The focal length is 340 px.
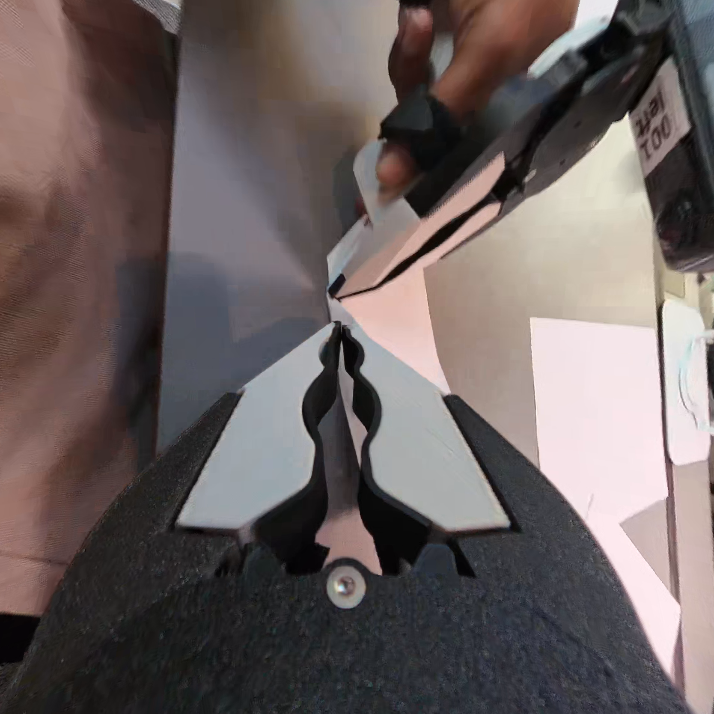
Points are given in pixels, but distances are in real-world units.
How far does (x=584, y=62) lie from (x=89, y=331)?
0.222 meters

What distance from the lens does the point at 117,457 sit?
0.543 feet

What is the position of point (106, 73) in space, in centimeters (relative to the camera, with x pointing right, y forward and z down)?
(-12.7, 17.2, -14.2)

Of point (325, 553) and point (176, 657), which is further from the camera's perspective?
point (325, 553)

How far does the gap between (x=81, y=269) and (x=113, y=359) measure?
42mm

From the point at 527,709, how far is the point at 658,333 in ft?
1.921

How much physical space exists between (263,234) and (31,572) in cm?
18.6

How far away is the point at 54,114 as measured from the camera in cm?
13.1

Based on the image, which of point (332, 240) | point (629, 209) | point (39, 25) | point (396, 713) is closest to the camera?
point (396, 713)

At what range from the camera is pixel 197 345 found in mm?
160

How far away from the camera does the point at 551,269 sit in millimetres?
339

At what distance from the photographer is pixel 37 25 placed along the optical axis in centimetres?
12.5

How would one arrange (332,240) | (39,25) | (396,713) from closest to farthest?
(396,713)
(39,25)
(332,240)

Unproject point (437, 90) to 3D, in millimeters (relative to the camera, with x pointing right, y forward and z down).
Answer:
(33, 149, -111)

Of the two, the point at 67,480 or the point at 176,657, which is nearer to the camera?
the point at 176,657

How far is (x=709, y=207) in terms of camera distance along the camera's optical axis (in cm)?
13.2

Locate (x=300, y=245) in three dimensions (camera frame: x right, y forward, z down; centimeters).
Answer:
(-3.3, 19.5, -6.3)

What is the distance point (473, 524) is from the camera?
6.5 cm

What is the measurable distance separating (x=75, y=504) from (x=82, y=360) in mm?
68

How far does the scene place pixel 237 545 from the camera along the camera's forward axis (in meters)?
0.060

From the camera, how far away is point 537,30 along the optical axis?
0.141 m

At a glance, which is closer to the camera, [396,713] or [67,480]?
[396,713]

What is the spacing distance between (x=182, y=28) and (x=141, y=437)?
201 mm
